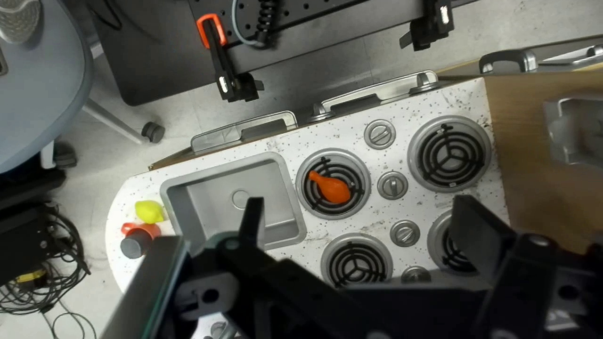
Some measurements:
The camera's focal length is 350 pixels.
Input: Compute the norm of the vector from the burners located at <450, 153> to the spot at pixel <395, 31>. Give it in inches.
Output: My estimate is 25.2 inches.
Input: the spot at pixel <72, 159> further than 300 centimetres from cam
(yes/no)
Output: no
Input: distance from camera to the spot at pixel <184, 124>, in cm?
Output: Its depth is about 119.8 centimetres.
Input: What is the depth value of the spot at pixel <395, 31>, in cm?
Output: The camera is 108.1 centimetres from the spot at pixel <395, 31>.
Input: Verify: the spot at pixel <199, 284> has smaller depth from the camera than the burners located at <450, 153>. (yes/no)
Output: yes
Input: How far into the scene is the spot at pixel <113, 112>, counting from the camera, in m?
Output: I'd estimate 1.210 metres.
